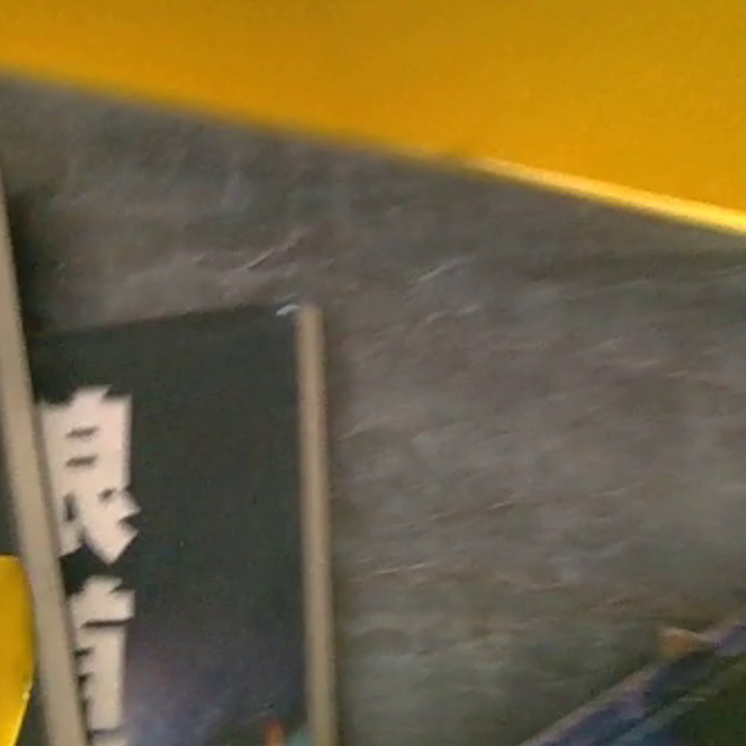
Prompt: relative to the black book at pixel (183,419), is the dark book at pixel (684,740) left or right in the picture?
[a] right
[b] left
Response: a

Prompt: Would the fingertips go beyond being level with the black book at pixel (183,419) if the gripper moved 300 mm the way it points?
[a] Yes
[b] No
Response: a

Prompt: Would the gripper fingertips overshoot the dark book at pixel (684,740) given a forward move of 90 mm?
[a] No
[b] Yes
Response: b

Prompt: The dark book at pixel (684,740) is the goal: which vertical direction on screen gets the black book at pixel (183,419) there?
[a] down
[b] up
Response: a

